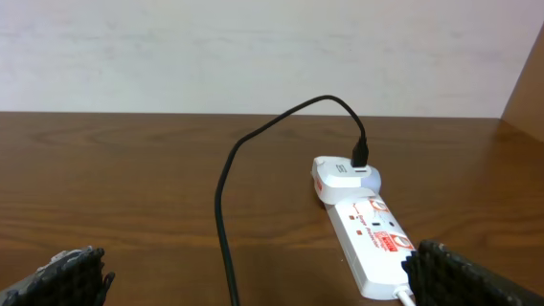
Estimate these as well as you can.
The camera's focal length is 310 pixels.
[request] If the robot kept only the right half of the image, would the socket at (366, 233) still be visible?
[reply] yes
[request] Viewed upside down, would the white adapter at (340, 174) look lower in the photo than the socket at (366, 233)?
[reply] yes
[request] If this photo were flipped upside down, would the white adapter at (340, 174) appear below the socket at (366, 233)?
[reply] yes
